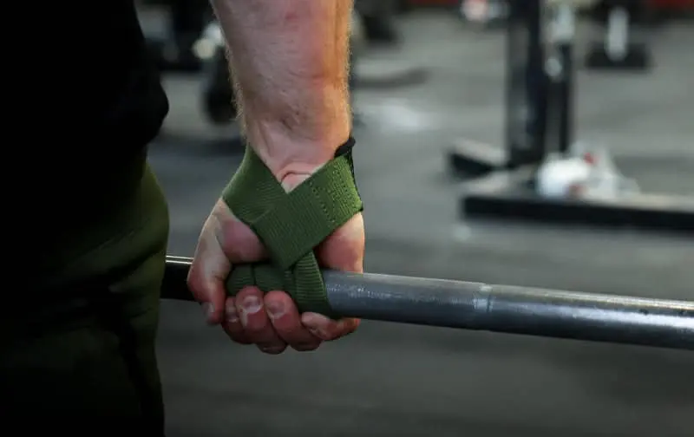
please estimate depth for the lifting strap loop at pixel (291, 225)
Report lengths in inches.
38.3
